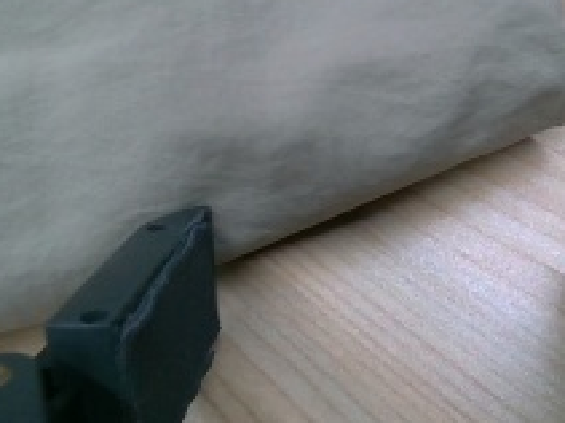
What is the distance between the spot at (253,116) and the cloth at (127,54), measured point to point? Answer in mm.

approximately 20 mm

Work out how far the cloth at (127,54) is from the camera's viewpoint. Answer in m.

approximately 0.086 m

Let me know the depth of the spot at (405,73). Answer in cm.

approximately 9.5 cm

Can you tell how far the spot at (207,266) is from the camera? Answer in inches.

approximately 3.3 in

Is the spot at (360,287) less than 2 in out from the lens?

no

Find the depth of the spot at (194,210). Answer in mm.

approximately 87 mm

